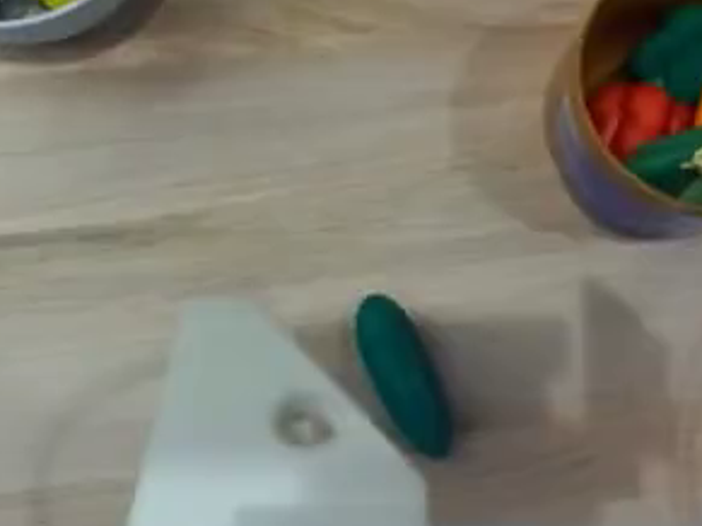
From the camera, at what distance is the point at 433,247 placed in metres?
0.513

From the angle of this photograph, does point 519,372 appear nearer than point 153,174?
Yes

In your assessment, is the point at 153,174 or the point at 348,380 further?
the point at 153,174

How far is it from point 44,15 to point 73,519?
0.885 feet

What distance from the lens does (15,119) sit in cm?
54.0

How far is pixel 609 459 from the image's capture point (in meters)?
0.476

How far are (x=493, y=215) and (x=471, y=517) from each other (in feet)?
0.563

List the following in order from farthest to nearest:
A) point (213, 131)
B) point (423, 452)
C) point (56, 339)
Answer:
point (213, 131)
point (56, 339)
point (423, 452)

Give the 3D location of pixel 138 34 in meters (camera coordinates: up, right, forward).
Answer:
(0.143, -0.131, 0.555)

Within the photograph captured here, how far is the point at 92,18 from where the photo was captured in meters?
0.514

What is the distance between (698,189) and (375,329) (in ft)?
0.612

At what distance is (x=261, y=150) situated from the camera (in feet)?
1.745

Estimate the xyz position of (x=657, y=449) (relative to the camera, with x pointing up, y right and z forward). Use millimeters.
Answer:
(-103, 169, 477)

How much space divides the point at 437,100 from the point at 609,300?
16.1cm

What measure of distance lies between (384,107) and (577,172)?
127mm

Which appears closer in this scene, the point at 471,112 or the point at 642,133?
the point at 642,133

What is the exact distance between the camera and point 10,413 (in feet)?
1.607

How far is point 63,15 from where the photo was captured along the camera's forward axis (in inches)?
19.37

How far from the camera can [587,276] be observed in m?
0.506

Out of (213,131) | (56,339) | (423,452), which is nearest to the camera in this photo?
(423,452)

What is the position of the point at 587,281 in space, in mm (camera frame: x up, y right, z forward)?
(-11, 139, 506)

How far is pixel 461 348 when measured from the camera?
1.625ft

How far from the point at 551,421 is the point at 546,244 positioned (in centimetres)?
10.3
